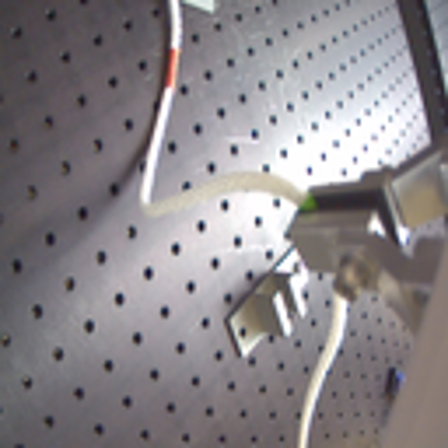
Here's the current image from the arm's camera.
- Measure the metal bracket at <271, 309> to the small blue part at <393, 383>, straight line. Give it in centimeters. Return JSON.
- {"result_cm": 25.5}
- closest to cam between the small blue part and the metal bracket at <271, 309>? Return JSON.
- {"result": "metal bracket"}
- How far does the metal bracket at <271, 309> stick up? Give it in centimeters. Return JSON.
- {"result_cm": 2.8}
